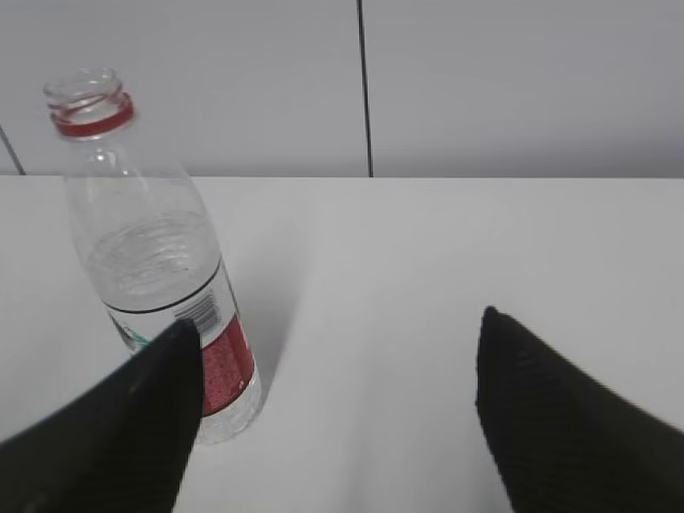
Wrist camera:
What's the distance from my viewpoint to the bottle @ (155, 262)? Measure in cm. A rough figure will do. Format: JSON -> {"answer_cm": 24}
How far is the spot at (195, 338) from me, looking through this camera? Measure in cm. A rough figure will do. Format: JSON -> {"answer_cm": 11}
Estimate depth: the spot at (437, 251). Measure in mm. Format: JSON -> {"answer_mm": 451}
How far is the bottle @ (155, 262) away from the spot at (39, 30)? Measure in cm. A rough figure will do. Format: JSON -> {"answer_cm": 41}
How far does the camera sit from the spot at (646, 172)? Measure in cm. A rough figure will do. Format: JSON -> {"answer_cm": 54}
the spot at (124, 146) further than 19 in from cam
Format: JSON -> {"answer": false}
